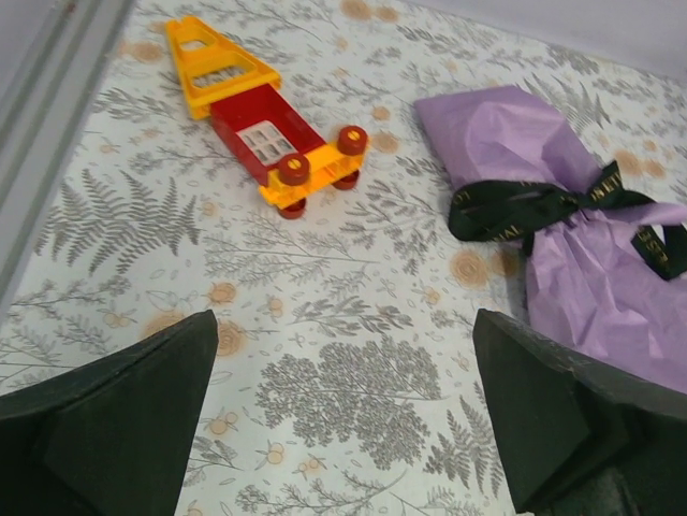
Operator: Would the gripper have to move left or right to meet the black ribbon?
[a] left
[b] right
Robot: b
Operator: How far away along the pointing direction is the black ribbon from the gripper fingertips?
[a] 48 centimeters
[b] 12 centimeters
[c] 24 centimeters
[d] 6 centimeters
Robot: c
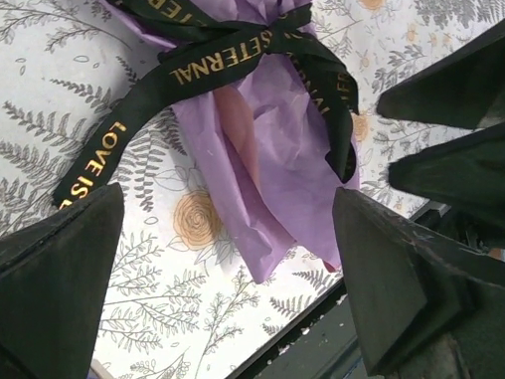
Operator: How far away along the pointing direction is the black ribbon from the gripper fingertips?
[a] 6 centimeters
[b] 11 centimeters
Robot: b
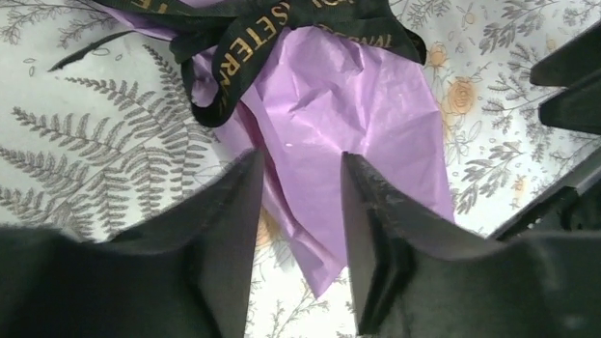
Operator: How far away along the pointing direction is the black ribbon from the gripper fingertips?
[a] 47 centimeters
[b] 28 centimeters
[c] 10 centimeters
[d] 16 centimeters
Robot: c
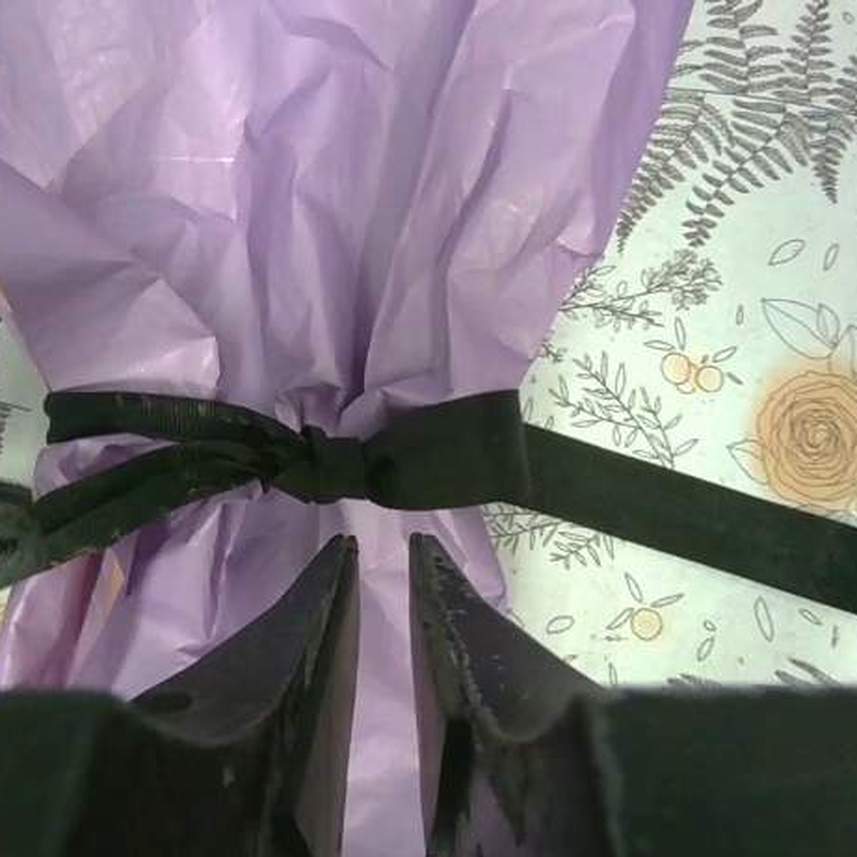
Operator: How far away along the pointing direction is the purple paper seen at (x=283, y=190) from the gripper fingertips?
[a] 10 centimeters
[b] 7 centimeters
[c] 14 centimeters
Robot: a
